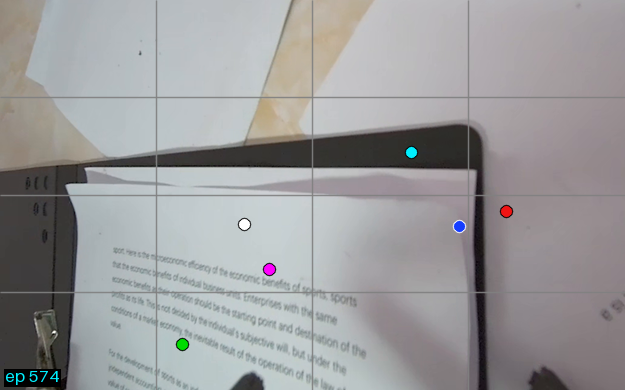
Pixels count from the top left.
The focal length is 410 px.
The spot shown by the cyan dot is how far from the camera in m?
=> 0.113 m
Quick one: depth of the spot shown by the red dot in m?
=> 0.096 m
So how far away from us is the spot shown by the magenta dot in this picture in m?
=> 0.150 m
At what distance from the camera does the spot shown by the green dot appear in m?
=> 0.184 m
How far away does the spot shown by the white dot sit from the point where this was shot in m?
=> 0.159 m
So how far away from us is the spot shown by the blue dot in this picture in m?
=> 0.104 m
